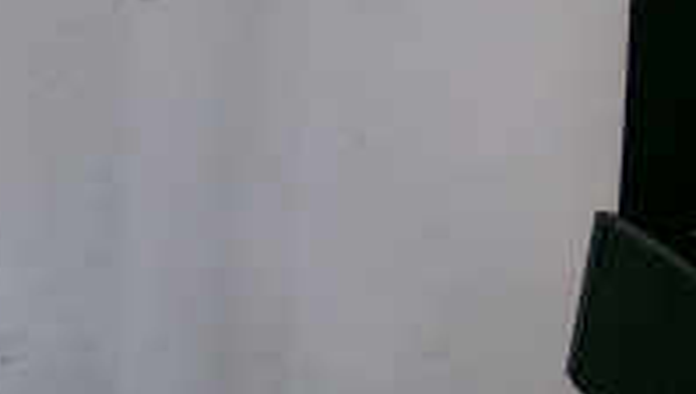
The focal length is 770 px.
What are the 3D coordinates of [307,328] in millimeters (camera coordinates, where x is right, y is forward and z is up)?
(-16, 282, -49)

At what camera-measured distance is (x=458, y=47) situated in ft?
0.910

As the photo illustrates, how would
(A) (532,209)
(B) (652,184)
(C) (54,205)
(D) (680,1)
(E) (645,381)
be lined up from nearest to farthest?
(E) (645,381) < (C) (54,205) < (A) (532,209) < (D) (680,1) < (B) (652,184)

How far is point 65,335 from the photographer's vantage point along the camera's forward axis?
0.889 ft

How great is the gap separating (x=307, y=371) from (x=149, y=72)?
0.405 feet

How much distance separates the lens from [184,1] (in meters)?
0.264

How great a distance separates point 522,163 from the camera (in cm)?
28.4

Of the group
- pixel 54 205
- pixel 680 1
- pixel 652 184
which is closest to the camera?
pixel 54 205

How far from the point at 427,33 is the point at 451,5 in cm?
1.2

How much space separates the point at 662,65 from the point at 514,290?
0.636 feet

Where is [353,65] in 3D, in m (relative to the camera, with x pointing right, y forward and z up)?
(0.001, 0.273, 0.046)

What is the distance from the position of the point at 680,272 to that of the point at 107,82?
0.216 metres

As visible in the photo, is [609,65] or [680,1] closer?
[609,65]

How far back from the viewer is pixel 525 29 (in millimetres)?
279

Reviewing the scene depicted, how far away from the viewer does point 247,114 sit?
0.888 ft

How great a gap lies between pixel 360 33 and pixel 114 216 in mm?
108

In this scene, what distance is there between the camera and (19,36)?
258 millimetres

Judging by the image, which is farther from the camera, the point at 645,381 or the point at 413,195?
the point at 413,195

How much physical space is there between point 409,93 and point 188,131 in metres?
0.079

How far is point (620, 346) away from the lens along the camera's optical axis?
102mm

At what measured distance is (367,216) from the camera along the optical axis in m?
0.280

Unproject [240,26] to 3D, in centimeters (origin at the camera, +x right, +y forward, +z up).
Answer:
(-3.8, 26.7, 5.9)
